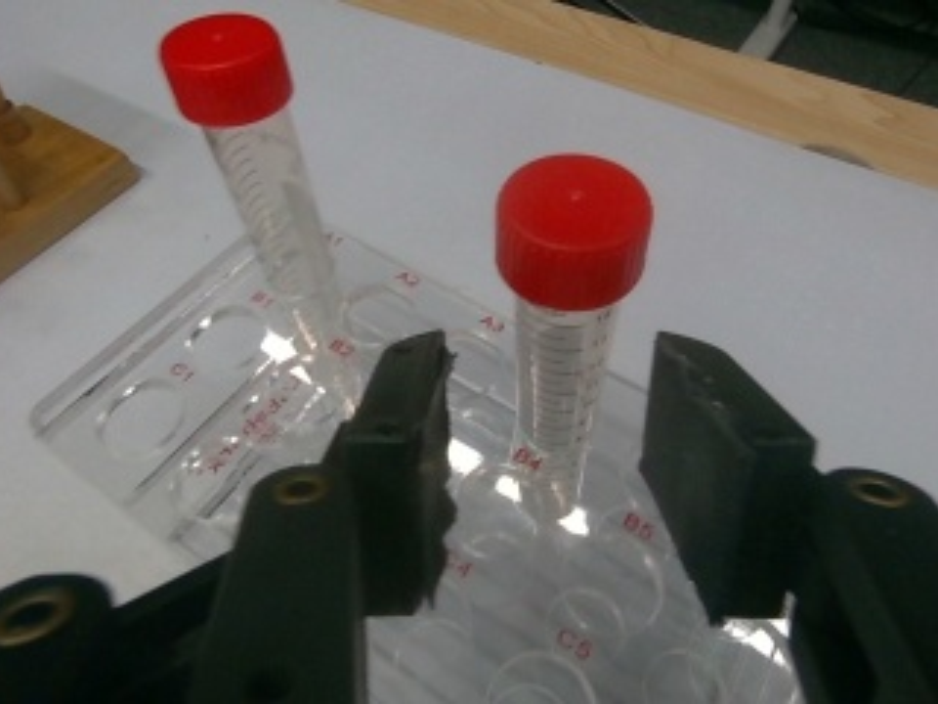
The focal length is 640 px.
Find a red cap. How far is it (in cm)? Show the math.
Pixel: (221, 51)
Endpoints: (172, 85), (282, 53)
Size in pixels = √((282 - 172)² + (85 - 53)²) = 115 px
Actual size ≈ 1.9 cm
Distance = focal length · actual size / size in pixels = 640 · 1.9 / 115 = 10.6 cm
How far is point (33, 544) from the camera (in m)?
0.186
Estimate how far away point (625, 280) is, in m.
0.083
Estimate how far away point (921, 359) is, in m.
0.220
